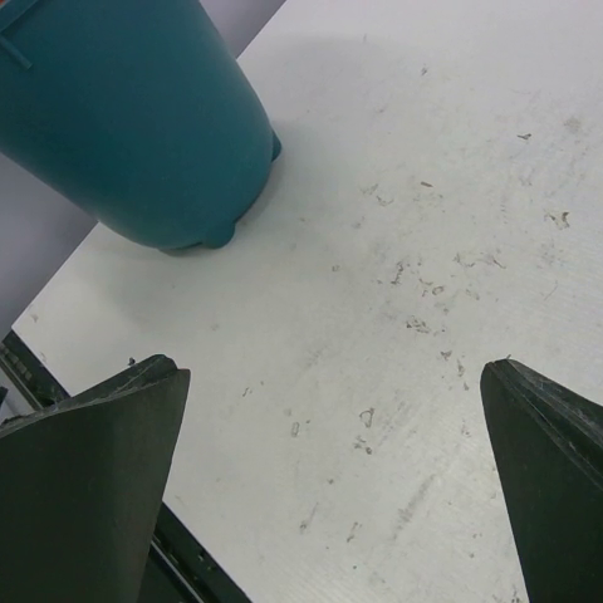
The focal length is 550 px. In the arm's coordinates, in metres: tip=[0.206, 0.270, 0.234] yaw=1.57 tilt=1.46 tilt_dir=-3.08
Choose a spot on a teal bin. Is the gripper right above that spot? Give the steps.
Teal bin: at (97, 87)
Spot straight below the gripper: (501, 520)
Gap right in the picture ≈ -0.195 m
Gap up in the picture ≈ 0.263 m
Picture right, in the arm's axes = (cos(yaw), sin(yaw)) = (cos(1.57), sin(1.57)) = (0.001, 1.000)
Picture up, in the arm's axes = (-sin(yaw), cos(yaw)) = (-1.000, 0.001)
Move = gap right × picture right + gap up × picture up = -0.195 × (0.001, 1.000) + 0.263 × (-1.000, 0.001) = (-0.263, -0.195) m
Target = tip + move = (0.206, 0.270) + (-0.263, -0.195) = (-0.057, 0.075) m
Distance to move = √((-0.263)² + (-0.195)²) = 0.327 m
Lined up (within 0.02 m)? 0.327 ≥ 0.02, so no
